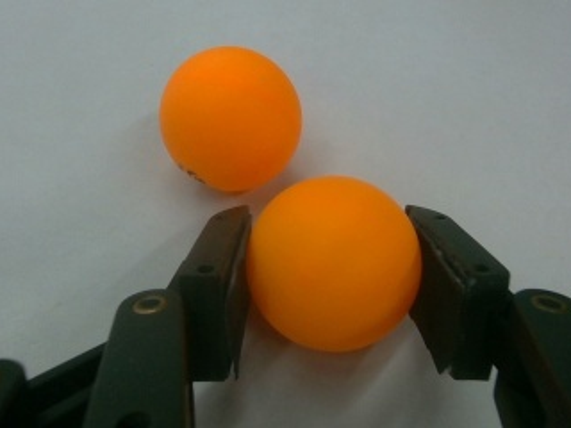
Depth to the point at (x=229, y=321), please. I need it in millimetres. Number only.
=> 72
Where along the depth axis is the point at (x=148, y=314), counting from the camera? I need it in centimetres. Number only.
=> 6
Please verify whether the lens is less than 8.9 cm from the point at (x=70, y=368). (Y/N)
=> Y
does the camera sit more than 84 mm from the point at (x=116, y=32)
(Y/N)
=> Y
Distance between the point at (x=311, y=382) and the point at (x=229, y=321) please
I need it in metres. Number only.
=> 0.04
